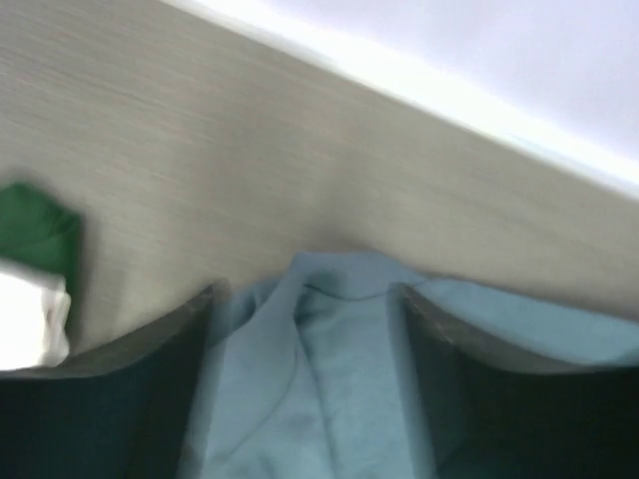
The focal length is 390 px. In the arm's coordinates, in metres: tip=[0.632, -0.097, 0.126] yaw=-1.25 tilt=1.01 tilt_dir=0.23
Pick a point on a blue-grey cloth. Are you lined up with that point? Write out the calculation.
Blue-grey cloth: at (301, 399)
Spot straight below the gripper: (289, 289)
Error right in the picture ≈ 0.008 m
Error up in the picture ≈ -0.067 m
Picture right, in the arm's axes = (cos(yaw), sin(yaw)) = (cos(-1.25), sin(-1.25)) = (0.315, -0.949)
Picture up, in the arm's axes = (-sin(yaw), cos(yaw)) = (0.949, 0.315)
Move = error right × picture right + error up × picture up = 0.008 × (0.315, -0.949) + (-0.067) × (0.949, 0.315) = (-0.061, -0.029) m
Target = tip + move = (0.632, -0.097) + (-0.061, -0.029) = (0.571, -0.126) m
Distance to move = √((-0.061)² + (-0.029)²) = 0.068 m
Lined up (within 0.02 m)? 0.068 ≥ 0.02, so no
